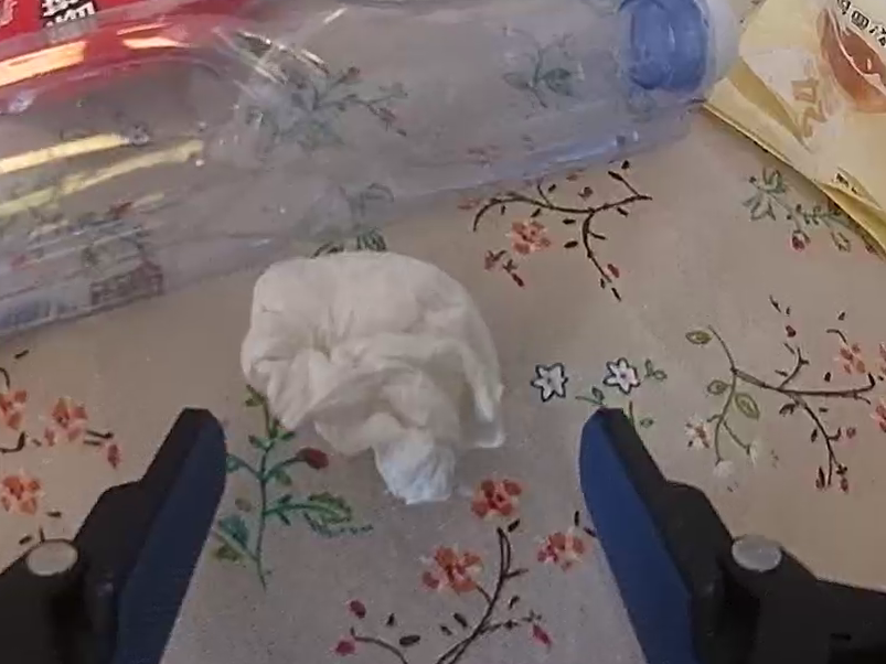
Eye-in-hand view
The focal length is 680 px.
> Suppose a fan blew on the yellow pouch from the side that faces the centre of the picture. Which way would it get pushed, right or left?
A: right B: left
A: right
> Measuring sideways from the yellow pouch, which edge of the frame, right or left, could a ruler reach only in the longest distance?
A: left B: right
A: left
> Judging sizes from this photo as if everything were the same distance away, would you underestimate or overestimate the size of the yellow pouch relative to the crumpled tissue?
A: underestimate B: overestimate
A: underestimate
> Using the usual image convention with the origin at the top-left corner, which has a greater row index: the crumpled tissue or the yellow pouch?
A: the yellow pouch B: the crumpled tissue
B: the crumpled tissue
